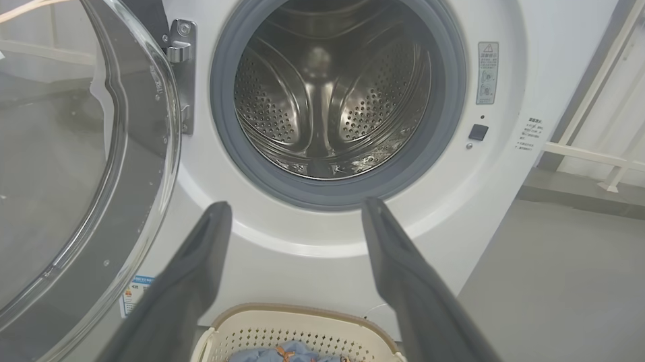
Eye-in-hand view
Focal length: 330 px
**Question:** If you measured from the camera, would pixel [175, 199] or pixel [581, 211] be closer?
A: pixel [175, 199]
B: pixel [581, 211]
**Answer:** A

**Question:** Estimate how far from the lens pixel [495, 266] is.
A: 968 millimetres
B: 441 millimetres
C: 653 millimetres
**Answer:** A

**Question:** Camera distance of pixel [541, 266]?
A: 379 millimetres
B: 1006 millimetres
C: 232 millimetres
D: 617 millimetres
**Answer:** B

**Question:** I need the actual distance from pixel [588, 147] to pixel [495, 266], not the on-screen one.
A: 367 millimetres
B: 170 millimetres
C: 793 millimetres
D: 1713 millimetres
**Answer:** C

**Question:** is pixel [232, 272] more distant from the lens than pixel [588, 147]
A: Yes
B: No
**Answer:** B

